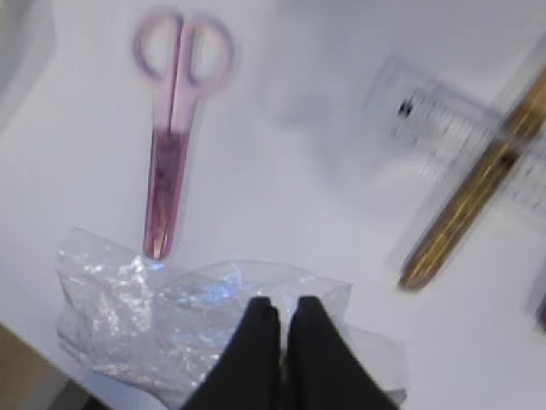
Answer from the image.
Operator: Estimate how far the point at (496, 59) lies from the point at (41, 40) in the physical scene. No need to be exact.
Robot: Approx. 22 centimeters.
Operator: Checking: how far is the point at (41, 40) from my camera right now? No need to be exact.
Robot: Approx. 30 centimeters.
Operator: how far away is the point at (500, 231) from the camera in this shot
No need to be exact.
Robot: Approx. 26 centimeters.
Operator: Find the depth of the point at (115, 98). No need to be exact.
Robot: Approx. 30 centimeters.
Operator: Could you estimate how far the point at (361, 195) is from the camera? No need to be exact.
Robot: Approx. 28 centimeters.
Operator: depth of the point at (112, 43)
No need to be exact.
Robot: Approx. 29 centimeters.
